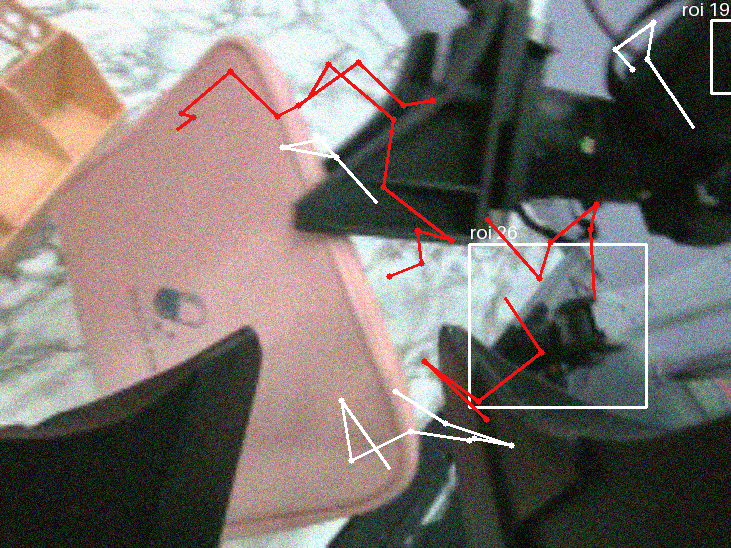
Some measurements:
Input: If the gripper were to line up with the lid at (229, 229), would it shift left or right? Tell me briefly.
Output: Looks like left.
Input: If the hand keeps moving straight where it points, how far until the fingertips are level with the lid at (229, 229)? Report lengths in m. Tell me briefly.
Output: Approximately 0.083 m.
